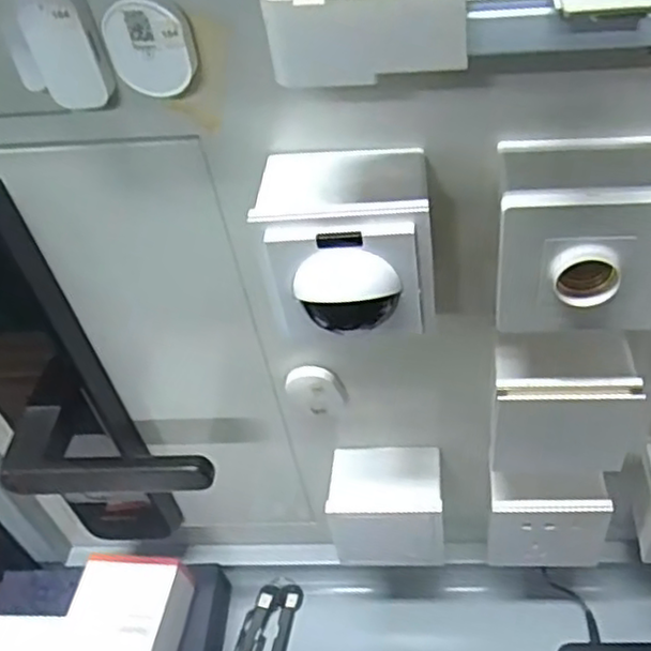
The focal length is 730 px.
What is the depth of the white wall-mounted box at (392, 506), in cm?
57.2
